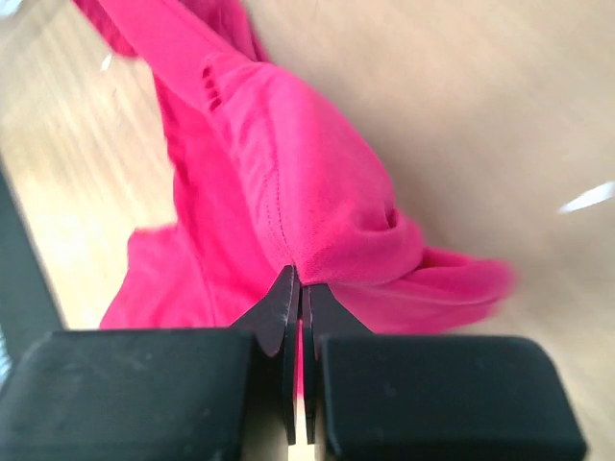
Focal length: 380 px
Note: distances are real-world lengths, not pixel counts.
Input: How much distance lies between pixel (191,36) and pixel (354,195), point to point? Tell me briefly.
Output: Roughly 0.190 m in a straight line.
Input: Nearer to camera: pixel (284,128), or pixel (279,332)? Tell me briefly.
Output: Pixel (279,332) sits closer.
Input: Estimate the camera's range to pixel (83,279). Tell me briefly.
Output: Approximately 0.453 m.
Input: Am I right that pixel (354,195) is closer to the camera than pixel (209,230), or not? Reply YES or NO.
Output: YES
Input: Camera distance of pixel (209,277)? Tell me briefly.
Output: That's 0.365 m.
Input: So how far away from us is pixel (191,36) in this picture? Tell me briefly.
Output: About 0.276 m from the camera.
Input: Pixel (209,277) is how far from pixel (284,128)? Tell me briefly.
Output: Close to 0.207 m.
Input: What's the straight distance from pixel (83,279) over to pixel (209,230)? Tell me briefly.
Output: Somewhere around 0.198 m.
